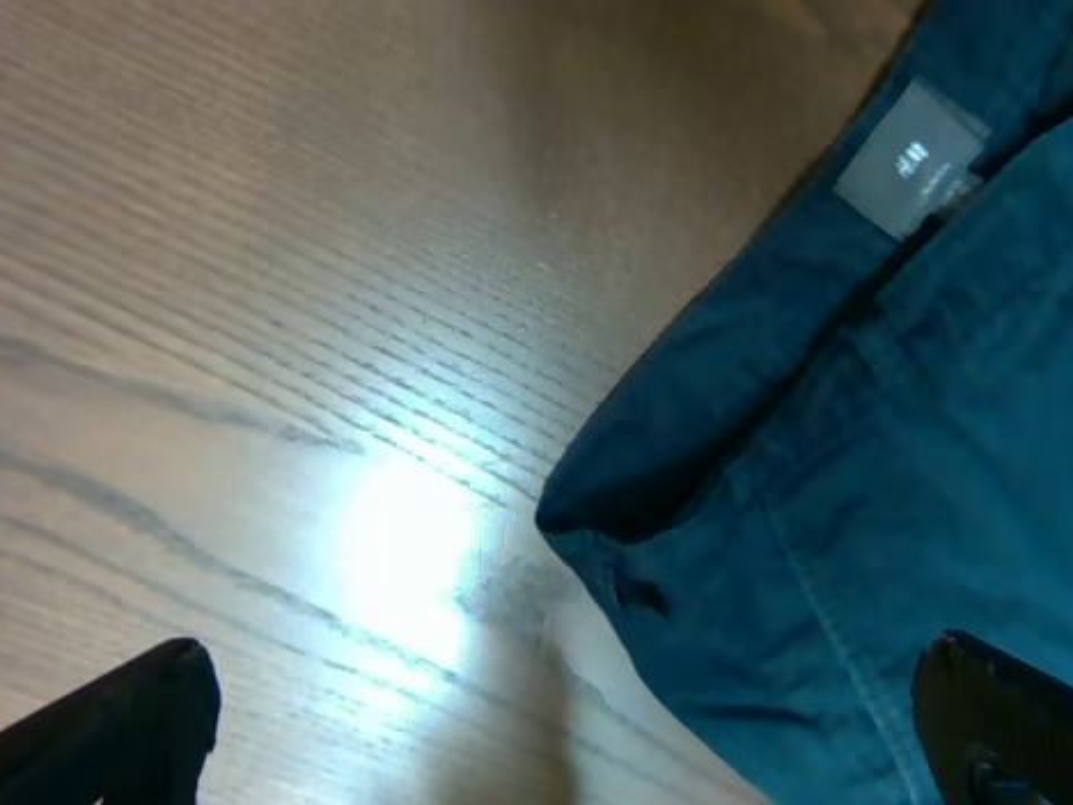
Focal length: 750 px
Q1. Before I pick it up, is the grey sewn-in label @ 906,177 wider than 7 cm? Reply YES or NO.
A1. NO

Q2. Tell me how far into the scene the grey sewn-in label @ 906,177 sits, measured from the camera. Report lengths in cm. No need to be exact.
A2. 23

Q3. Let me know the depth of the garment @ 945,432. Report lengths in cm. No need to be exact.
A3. 26

